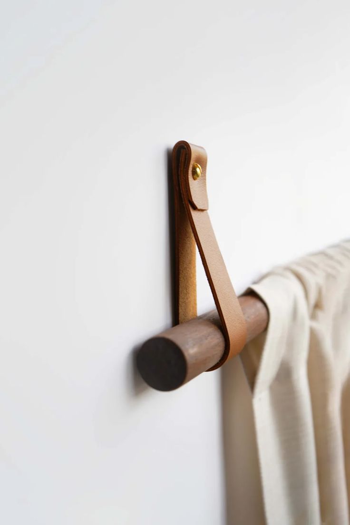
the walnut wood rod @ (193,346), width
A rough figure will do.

29 millimetres.

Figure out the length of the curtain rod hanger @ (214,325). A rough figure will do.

134 millimetres.

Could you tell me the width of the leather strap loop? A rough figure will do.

26 millimetres.

